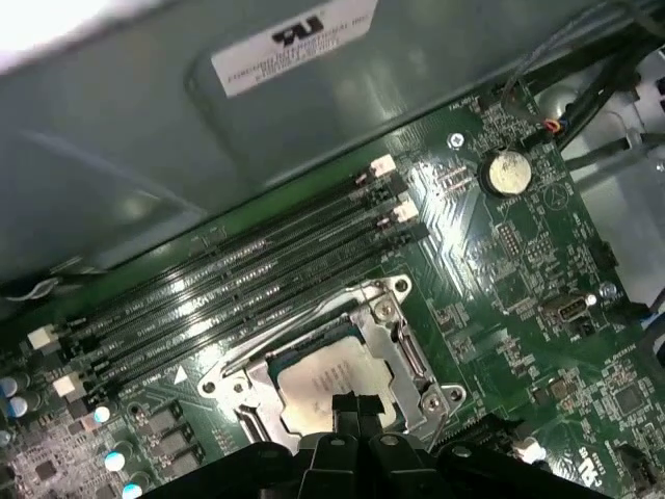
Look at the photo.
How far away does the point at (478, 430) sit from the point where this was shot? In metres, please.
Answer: 0.19 meters
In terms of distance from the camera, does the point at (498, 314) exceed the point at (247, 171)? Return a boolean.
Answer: true
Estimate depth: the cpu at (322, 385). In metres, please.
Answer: 0.17 meters
